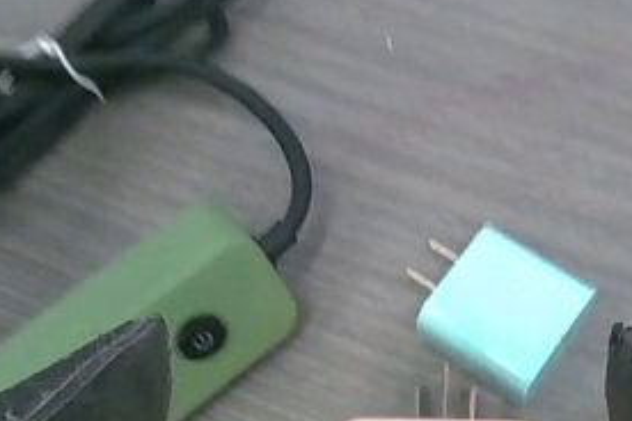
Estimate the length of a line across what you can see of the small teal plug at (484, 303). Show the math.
Real size ≈ 4.3 cm
Edge pixels: (442, 277), (560, 351)
Apparent size = √((560 - 442)² + (351 - 277)²) = 139 px
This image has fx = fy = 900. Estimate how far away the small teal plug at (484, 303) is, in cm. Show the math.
Depth = focal length · real size / apparent size = 900 · 4.3 / 139 = 27.8 cm
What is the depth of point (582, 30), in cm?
35.4
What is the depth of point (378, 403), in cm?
29.5
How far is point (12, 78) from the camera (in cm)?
32.5
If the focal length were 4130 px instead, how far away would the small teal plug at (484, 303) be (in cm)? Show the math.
Depth = focal length · real size / apparent size = 4130 · 4.3 / 139 = 127.8 cm
